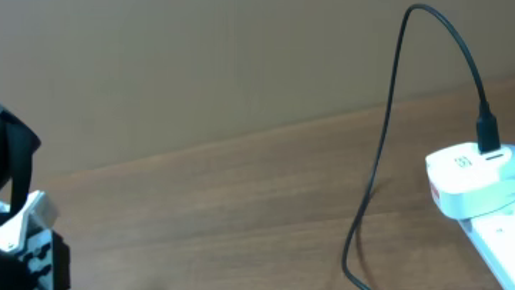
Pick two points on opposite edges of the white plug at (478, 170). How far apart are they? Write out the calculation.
Real size ≈ 5.1 cm
Edge pixels: (470, 143), (491, 210)
Size in the image = √((491 - 470)² + (210 - 143)²) = 70 px
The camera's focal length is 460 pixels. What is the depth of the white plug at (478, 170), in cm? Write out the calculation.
Depth = focal length · real size / size in the image = 460 · 5.1 / 70 = 33.5 cm
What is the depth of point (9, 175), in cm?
29.0
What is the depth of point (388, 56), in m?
0.580
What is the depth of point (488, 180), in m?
0.315
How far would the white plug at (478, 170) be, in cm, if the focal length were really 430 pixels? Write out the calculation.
Depth = focal length · real size / size in the image = 430 · 5.1 / 70 = 31.3 cm
